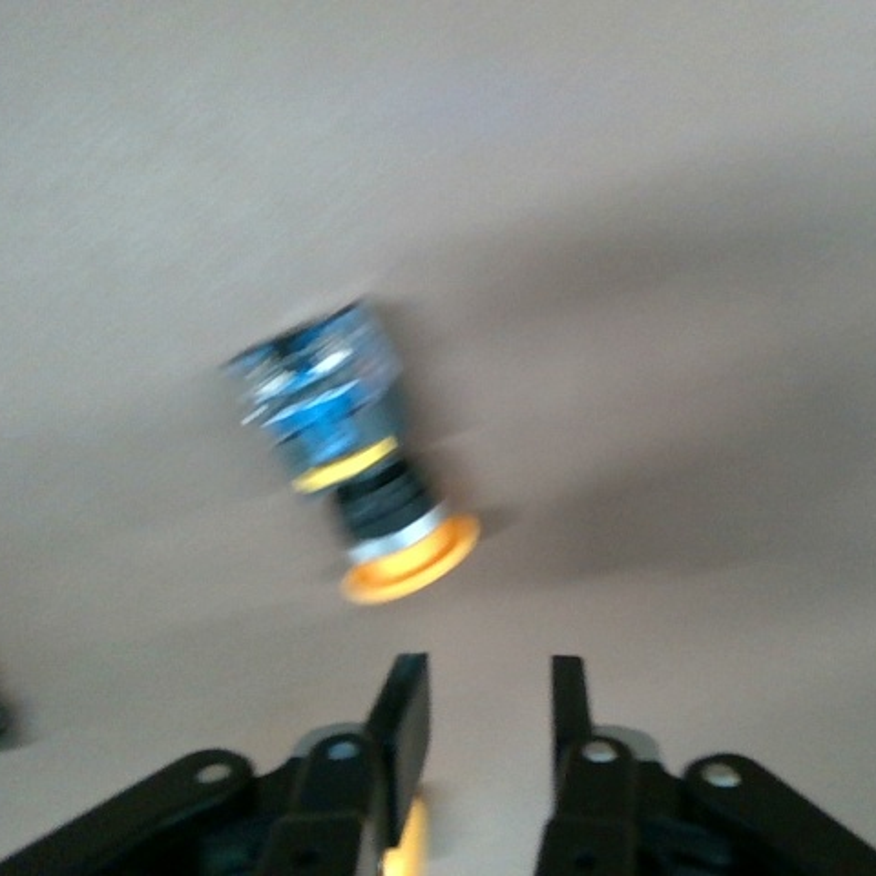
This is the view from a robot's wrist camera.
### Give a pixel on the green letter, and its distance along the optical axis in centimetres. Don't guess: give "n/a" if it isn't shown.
n/a

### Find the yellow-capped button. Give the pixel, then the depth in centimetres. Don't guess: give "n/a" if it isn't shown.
<344, 466>, 20.2 centimetres

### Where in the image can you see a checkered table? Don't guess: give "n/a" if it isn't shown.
n/a

